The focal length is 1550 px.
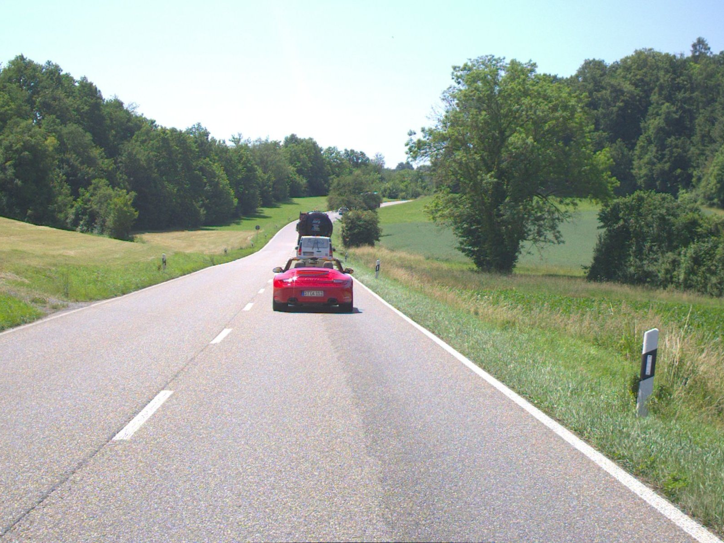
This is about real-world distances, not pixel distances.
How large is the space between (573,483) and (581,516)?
125cm

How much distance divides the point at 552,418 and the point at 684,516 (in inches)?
199

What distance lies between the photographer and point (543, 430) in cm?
1311

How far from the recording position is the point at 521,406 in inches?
589

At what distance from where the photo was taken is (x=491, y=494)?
9.69 m

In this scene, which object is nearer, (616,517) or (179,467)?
(616,517)

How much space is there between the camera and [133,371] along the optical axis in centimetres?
1864

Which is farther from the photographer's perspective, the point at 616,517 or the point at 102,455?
the point at 102,455

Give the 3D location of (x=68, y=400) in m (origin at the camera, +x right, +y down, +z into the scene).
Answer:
(-2.86, 1.25, 15.15)

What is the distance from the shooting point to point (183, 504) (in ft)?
30.2

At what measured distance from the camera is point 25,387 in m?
16.4

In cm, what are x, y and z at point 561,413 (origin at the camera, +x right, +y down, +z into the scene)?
(185, 131, 1437)

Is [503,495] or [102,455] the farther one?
[102,455]

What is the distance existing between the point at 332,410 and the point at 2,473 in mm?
4593

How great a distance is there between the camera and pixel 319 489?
9773 mm

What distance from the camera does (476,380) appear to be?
17.9m

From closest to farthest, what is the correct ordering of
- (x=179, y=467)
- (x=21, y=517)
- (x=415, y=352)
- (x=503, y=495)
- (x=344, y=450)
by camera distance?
(x=21, y=517)
(x=503, y=495)
(x=179, y=467)
(x=344, y=450)
(x=415, y=352)

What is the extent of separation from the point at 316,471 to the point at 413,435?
81.6 inches

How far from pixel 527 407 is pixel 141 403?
3.71m

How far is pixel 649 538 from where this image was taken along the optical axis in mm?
8274

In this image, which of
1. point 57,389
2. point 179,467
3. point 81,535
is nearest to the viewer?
point 81,535

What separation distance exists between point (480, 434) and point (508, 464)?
201 cm

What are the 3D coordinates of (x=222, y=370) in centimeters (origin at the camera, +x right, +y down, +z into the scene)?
(-168, 119, 1870)
